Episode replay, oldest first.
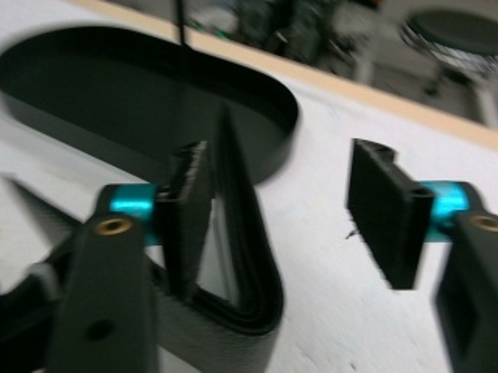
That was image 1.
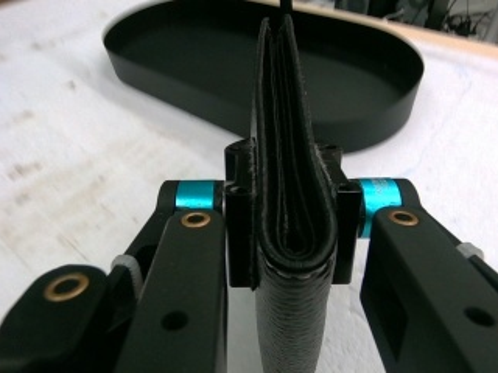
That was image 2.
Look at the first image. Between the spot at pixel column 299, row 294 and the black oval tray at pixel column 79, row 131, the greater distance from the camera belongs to the black oval tray at pixel column 79, row 131.
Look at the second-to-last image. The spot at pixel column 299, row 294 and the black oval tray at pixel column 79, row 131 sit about 20 cm from each other.
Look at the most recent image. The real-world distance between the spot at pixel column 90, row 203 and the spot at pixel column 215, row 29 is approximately 25 cm.
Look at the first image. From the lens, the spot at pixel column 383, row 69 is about 180 cm away.
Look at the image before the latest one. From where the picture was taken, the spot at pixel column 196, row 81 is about 36 cm away.
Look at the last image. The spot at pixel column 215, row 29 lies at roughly 37 cm from the camera.
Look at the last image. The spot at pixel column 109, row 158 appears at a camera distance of 24 cm.
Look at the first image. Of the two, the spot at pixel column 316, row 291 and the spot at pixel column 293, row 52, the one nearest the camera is the spot at pixel column 316, row 291.
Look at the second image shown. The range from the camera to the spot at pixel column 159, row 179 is 22 cm.
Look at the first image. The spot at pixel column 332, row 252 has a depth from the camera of 23 cm.
